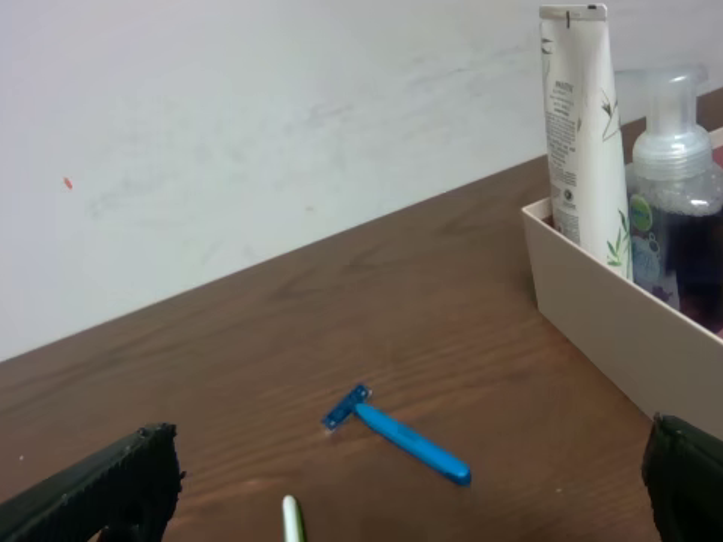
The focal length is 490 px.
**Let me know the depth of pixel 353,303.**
478 millimeters

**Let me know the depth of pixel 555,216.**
329 millimeters

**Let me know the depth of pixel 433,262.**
496 millimeters

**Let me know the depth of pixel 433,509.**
268 millimeters

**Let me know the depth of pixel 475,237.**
510 millimeters

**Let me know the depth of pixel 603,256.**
301 millimeters

